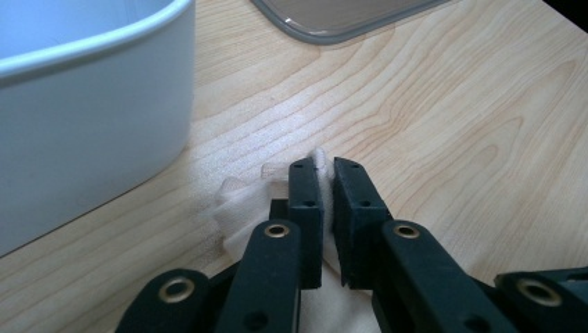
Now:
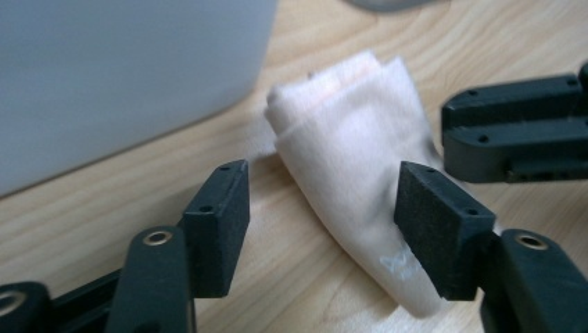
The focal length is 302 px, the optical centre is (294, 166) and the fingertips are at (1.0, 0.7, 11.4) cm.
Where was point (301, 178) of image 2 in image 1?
[233, 254]
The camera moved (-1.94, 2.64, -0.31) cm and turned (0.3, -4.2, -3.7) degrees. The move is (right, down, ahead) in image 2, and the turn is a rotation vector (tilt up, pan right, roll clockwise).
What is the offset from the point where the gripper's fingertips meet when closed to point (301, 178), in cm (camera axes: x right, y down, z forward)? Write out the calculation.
Same point in image 1: (233, 254)
Lens distortion: small
Corrected for the turn = (233, 254) rotated by (-0.3, 4.2, 3.7) degrees = (250, 251)
Shift in y = 251 - 178 = 73 px
Pixels from centre = 251 - 166 = 85 px
Depth = (focal length × move down - pixels from centre × move ahead) / shift = (302 × 2.64 - 85 × (-0.31)) / 73 = (797.28 - (-26.35)) / 73 = 823.63 / 73 = 11.3 cm
Right of the camera = (x - centre x) × depth / focal length = (301 - 294) × 11.3 / 302 = 0.3 cm
Down from the camera = (y - centre y) × depth / focal length = (178 - 166) × 11.3 / 302 = 0.4 cm
From the fingertips = (right, down, depth) - fingertips = (0.3, 0.4, 11.3) - (1.0, 0.7, 11.4) = (-0.7, -0.3, -0.1) cm
Between the fingers? yes
